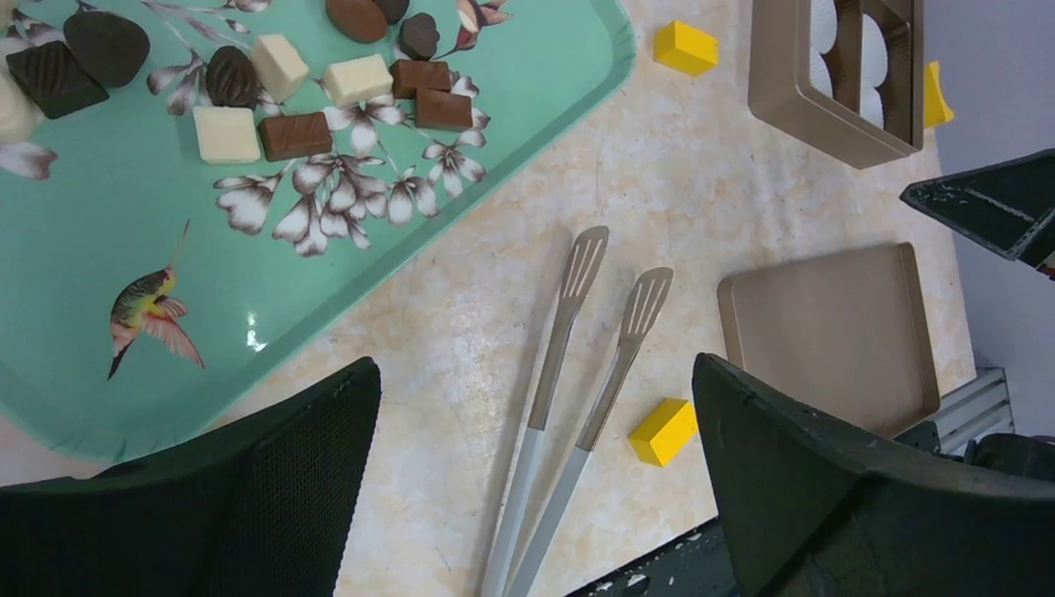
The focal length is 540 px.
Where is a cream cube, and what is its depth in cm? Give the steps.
Pixel: (357, 80)
Edges: (326, 88), (387, 71)
Size in the image = √((387 - 326)² + (88 - 71)²) = 63 px
Actual size ≈ 3.7 cm
Depth = focal length · actual size / size in the image = 540 · 3.7 / 63 = 31.7 cm
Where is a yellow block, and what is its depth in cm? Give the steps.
Pixel: (661, 435)
Edges: (649, 415), (682, 447)
Size in the image = √((682 - 649)² + (447 - 415)²) = 46 px
Actual size ≈ 3.3 cm
Depth = focal length · actual size / size in the image = 540 · 3.3 / 46 = 38.7 cm
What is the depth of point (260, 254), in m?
0.29
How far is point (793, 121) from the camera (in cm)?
51.6
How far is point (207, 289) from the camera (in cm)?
27.8
